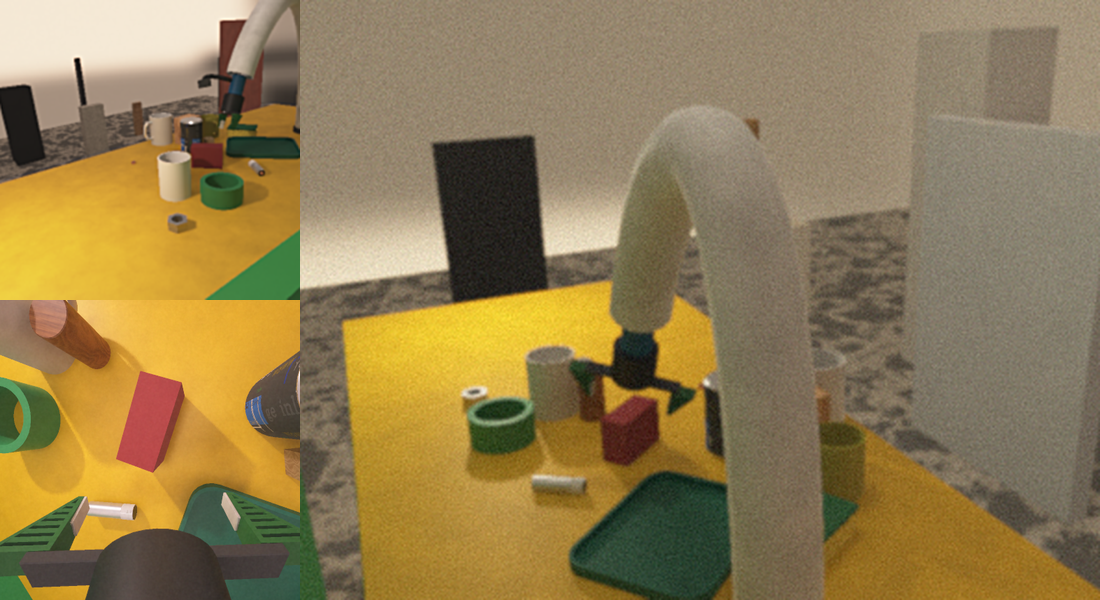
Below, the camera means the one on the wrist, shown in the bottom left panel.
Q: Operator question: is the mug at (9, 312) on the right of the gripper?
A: no
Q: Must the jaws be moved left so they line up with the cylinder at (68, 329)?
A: yes
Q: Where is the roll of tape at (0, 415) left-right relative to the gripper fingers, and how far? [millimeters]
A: left: 232mm
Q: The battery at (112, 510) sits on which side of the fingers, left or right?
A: left
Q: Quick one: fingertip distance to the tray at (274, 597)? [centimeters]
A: 23.6cm
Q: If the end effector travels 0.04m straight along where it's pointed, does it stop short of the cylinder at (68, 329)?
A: yes
